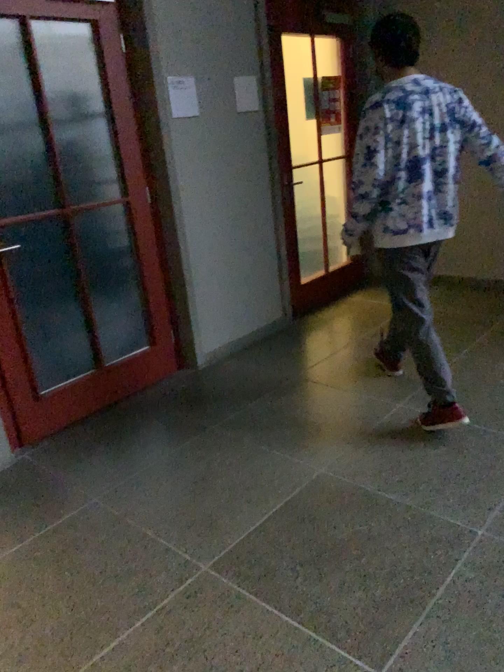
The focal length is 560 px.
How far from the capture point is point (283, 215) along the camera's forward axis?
4055 mm

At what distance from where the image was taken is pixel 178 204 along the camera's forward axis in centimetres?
331

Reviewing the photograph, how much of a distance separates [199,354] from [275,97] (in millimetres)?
1823

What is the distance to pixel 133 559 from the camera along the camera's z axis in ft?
6.56

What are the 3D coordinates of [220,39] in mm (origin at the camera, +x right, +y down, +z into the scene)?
(-182, -1738, 3371)

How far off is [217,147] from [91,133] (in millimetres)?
826

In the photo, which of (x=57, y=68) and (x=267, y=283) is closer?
(x=57, y=68)

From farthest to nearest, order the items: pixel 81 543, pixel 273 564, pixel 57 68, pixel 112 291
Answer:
pixel 112 291 > pixel 57 68 > pixel 81 543 > pixel 273 564

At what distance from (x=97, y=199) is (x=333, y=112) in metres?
2.31

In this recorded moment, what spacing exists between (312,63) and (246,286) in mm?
1781

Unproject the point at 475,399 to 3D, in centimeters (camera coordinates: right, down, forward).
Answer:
(113, 35, 282)

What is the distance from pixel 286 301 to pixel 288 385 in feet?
3.68

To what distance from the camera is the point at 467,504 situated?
2.08 metres

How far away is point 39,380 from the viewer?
2854 millimetres

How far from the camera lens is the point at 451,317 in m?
3.99

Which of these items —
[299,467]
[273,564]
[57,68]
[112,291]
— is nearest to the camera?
[273,564]

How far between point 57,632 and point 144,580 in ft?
0.99

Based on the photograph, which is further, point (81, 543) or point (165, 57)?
point (165, 57)

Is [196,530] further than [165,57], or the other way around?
[165,57]

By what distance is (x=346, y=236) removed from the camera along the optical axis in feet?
8.70

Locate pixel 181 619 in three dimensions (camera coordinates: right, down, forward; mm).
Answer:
(-215, 895, 1727)

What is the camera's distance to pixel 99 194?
3014 millimetres

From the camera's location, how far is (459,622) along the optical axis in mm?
1614
